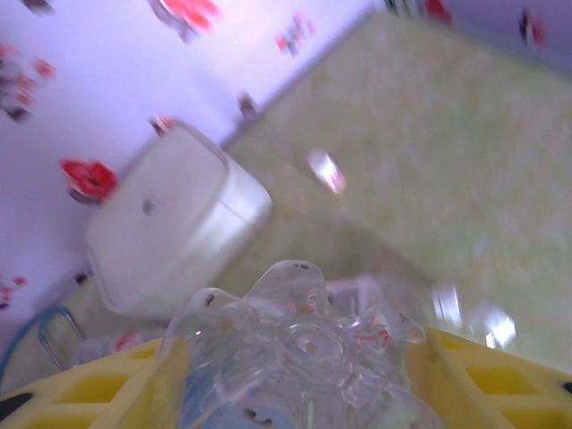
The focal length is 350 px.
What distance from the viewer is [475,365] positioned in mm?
70

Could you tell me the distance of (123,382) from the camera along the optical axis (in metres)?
0.069

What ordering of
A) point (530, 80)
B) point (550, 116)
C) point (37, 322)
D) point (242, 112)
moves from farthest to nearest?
1. point (37, 322)
2. point (242, 112)
3. point (530, 80)
4. point (550, 116)

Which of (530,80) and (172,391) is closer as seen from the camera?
(172,391)

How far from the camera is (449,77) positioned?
44.7 centimetres

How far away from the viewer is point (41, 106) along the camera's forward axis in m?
0.494

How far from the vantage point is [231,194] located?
44.2cm

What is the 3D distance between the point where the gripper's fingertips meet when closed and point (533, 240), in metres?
0.317

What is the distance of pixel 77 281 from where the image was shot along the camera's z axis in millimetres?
708

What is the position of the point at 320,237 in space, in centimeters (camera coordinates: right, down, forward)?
(4.0, 2.8, 44.0)

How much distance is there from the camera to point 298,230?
463 millimetres

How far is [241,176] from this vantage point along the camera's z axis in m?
0.459

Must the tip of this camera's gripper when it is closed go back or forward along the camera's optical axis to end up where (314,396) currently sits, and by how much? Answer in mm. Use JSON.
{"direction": "back", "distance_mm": 23}

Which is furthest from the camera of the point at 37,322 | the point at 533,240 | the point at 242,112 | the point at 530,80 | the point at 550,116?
the point at 37,322

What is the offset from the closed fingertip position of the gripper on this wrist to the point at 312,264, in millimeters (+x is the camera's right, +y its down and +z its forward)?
(26, 22, 316)

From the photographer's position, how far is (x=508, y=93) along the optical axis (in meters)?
0.394

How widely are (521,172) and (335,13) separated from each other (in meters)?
0.413

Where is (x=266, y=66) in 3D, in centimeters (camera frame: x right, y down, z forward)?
(-3.7, -25.5, 59.5)

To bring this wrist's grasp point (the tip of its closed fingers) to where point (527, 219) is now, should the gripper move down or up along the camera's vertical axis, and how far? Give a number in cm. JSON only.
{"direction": "up", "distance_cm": 3.2}

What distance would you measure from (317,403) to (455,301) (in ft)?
0.850

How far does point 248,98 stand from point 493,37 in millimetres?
383

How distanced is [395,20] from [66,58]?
49.1 centimetres

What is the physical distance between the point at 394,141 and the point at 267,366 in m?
0.418

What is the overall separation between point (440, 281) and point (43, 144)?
58.1 cm

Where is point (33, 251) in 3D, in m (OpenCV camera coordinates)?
(-0.464, 0.066, 0.627)

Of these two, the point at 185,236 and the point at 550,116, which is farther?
the point at 185,236

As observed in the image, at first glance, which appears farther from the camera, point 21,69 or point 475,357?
point 21,69
